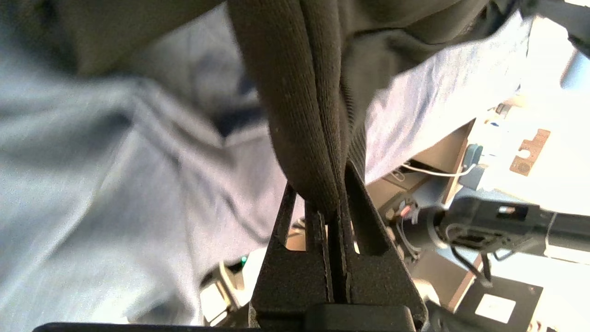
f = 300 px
nearer to lens (the spot at pixel 25,21 / the spot at pixel 129,297): the spot at pixel 25,21
measured distance the spot at pixel 491,305 to the spot at pixel 52,86: 1250 mm
distance between the spot at pixel 124,287 and the spot at pixel 25,21: 199 mm
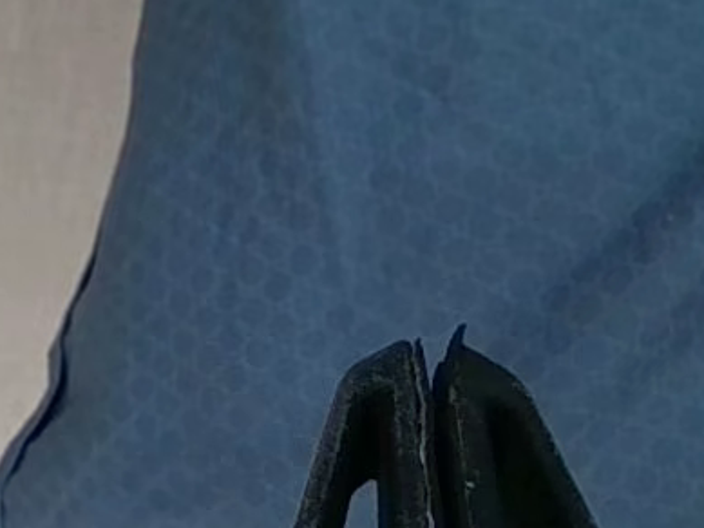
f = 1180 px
nearer to lens (the spot at pixel 161,223 / the spot at pixel 64,33): the spot at pixel 161,223
measured distance the spot at pixel 574,396 to the spot at pixel 661,485: 29 mm
distance between the spot at pixel 64,33 and the spot at pixel 330,174: 784 mm
